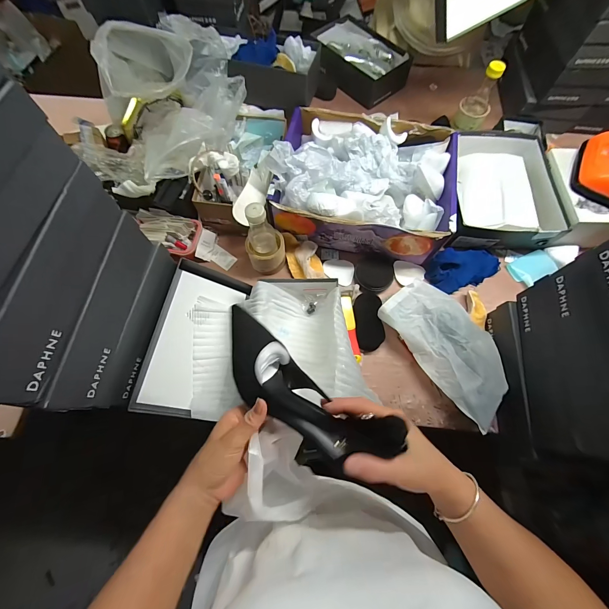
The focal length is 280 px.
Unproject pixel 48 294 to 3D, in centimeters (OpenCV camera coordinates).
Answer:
(-30.9, -1.2, 34.3)

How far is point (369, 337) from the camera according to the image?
0.654 meters

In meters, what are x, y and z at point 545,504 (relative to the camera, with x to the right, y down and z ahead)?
(0.723, 0.601, 0.852)

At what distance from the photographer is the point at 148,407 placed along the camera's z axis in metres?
0.527

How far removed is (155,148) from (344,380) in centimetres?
62.3

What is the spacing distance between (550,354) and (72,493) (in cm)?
185.7

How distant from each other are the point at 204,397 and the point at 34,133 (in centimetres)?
46.6

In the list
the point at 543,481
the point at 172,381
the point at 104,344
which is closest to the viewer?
the point at 104,344

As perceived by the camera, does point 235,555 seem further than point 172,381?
No

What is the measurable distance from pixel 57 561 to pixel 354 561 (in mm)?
1664

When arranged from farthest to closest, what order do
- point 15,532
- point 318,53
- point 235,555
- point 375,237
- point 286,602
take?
point 15,532, point 318,53, point 375,237, point 235,555, point 286,602

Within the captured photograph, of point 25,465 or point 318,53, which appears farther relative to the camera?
point 25,465

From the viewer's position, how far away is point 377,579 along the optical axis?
0.230m

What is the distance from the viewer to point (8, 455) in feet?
3.918

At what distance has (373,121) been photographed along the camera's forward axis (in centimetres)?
70.0

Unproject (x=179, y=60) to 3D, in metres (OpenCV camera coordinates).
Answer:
(-0.279, -0.546, 0.635)

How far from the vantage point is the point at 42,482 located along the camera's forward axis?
1.246m

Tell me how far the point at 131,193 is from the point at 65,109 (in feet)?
1.106

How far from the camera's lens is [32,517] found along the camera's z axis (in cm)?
119.4

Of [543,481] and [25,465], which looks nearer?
[543,481]

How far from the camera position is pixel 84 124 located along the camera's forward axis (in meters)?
0.716

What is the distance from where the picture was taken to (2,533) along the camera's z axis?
1.130m

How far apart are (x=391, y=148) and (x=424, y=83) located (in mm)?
464
